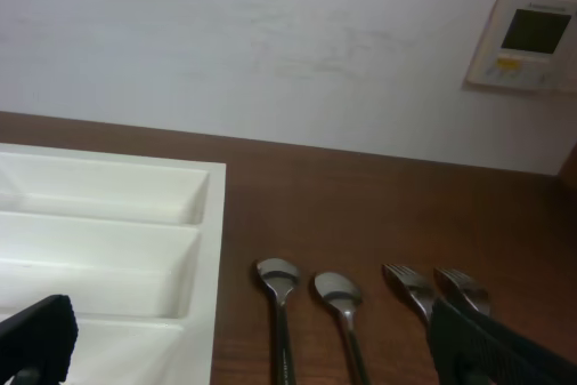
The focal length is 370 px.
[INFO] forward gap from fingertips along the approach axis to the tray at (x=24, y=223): 20 centimetres.
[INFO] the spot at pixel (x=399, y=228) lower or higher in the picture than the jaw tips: Higher.
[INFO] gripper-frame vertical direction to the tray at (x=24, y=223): Down.
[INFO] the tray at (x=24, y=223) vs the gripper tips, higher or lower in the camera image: Higher.
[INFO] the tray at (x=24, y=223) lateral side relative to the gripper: Left.
